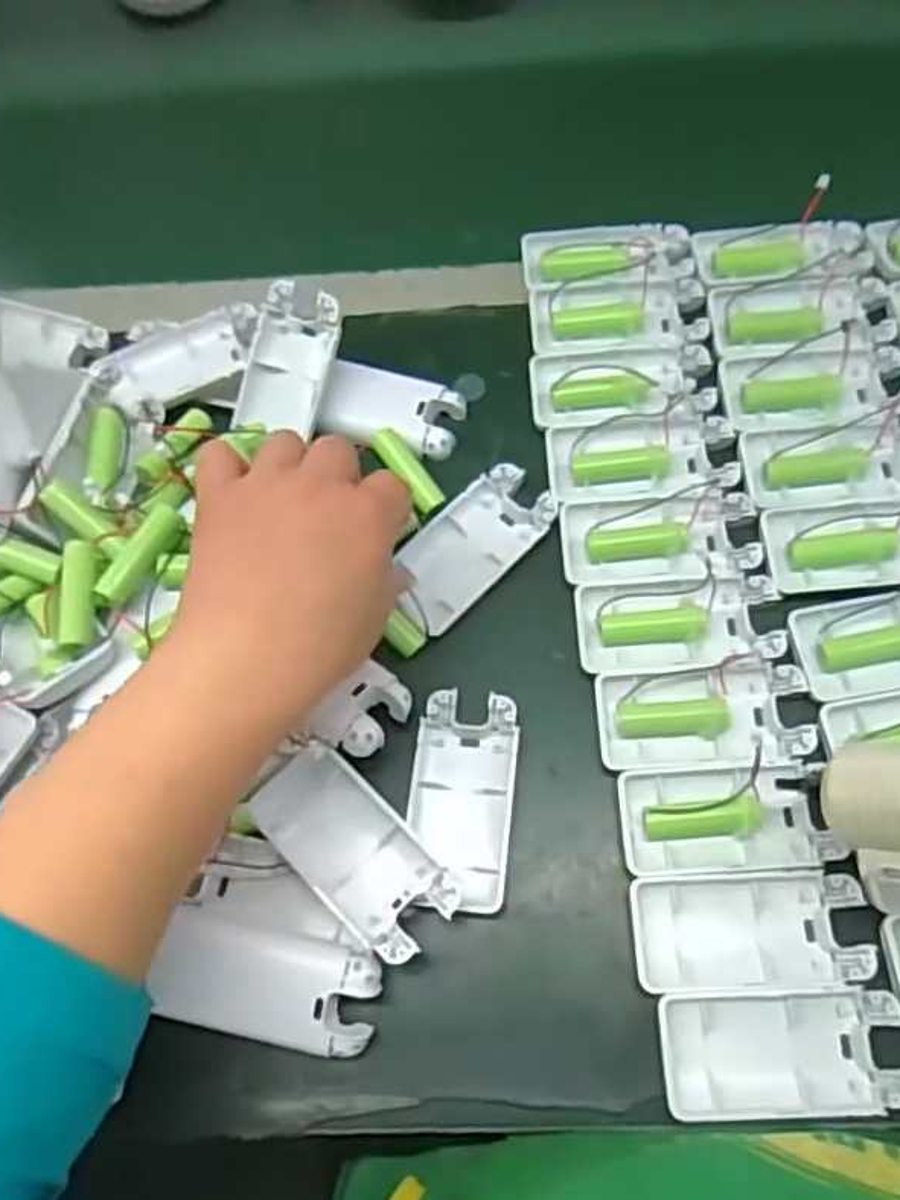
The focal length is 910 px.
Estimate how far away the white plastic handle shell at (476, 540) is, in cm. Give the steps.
Edges: (414, 620), (549, 490)
Physical span ~ 9.3 cm
Apparent span = sqrt((549 - 414)**2 + (620 - 490)**2) = 187 px
Distance = focal length * physical span / apparent span = 910 * 9.3 / 187 = 45.3 cm
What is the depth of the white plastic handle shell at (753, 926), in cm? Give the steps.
Edges: (634, 953), (874, 942)
Physical span ~ 9.9 cm
Apparent span = sqrt((874 - 634)**2 + (953 - 942)**2) = 240 px
Distance = focal length * physical span / apparent span = 910 * 9.9 / 240 = 37.5 cm
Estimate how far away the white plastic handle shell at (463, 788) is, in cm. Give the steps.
Edges: (493, 692), (470, 915)
Physical span ~ 10.0 cm
Apparent span = sqrt((493 - 470)**2 + (915 - 692)**2) = 224 px
Distance = focal length * physical span / apparent span = 910 * 10.0 / 224 = 40.6 cm
